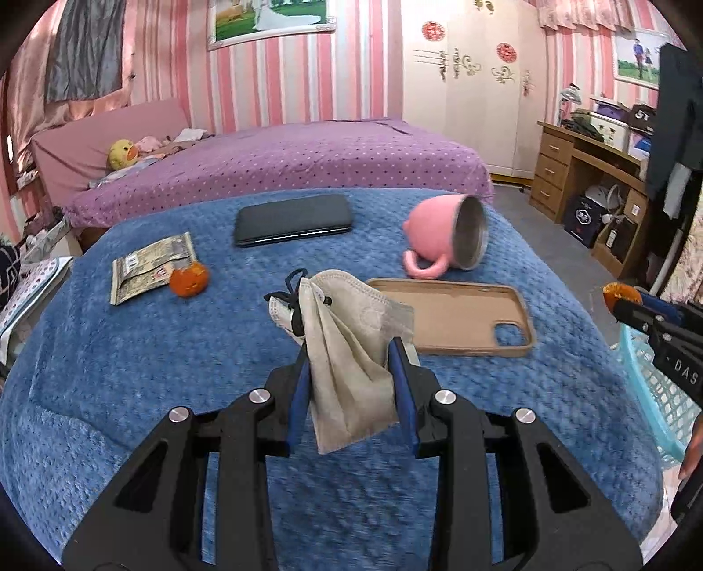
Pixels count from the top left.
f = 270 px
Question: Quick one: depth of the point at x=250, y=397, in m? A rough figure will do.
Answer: 0.07 metres

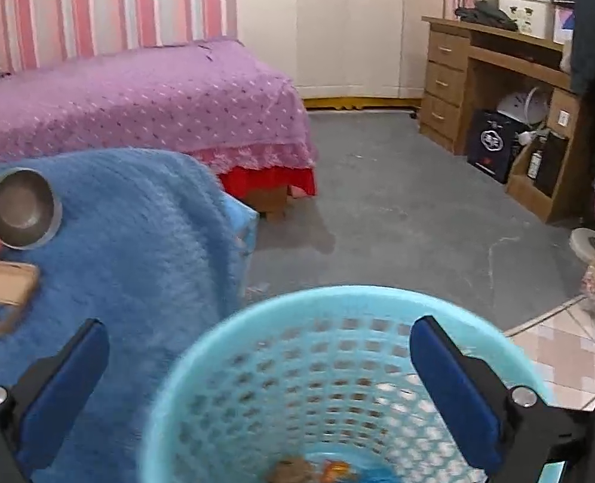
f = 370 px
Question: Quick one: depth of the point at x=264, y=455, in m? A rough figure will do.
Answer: 0.33 metres

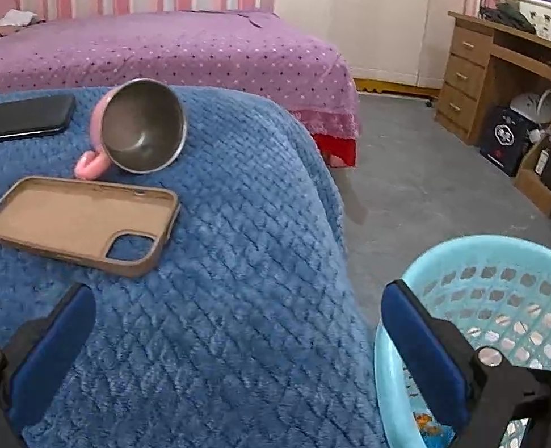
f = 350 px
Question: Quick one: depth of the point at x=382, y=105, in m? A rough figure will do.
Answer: 2.19 metres

